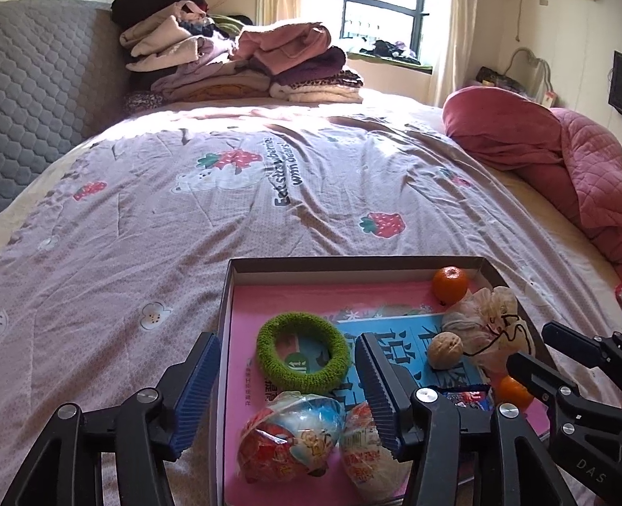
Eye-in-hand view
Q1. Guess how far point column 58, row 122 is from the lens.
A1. 539 mm.

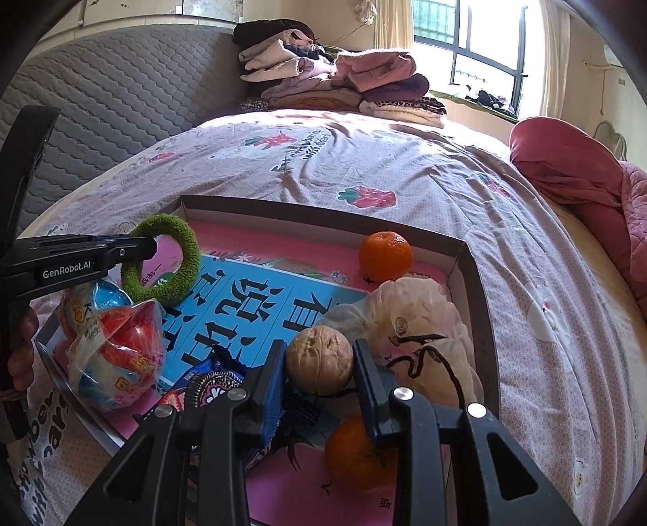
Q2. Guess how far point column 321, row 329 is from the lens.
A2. 111 mm.

